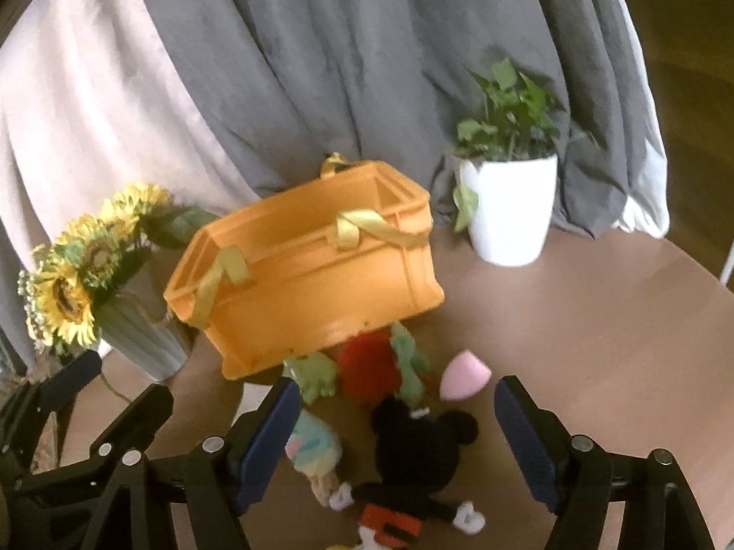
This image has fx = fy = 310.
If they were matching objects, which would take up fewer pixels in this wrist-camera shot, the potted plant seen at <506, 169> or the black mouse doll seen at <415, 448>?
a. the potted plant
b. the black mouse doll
a.
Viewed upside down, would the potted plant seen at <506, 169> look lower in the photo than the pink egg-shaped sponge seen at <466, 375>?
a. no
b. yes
b.
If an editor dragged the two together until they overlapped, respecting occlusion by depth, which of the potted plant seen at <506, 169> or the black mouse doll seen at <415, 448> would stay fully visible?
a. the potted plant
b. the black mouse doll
b.
